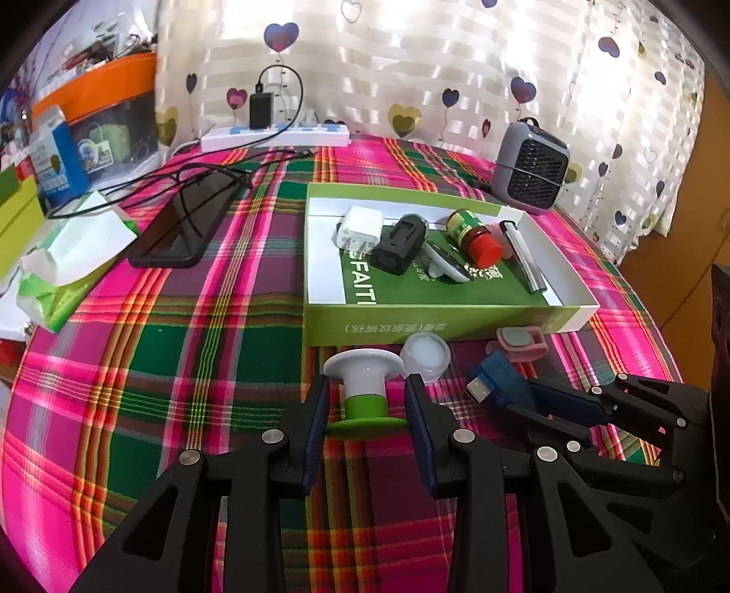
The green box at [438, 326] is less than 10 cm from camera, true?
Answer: No
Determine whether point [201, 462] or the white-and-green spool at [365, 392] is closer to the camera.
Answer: Point [201, 462]
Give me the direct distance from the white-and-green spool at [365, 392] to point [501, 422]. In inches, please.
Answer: 3.2 in
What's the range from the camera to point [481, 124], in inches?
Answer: 18.8 in
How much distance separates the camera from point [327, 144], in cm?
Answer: 40.2 cm
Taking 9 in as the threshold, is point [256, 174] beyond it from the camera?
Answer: Yes
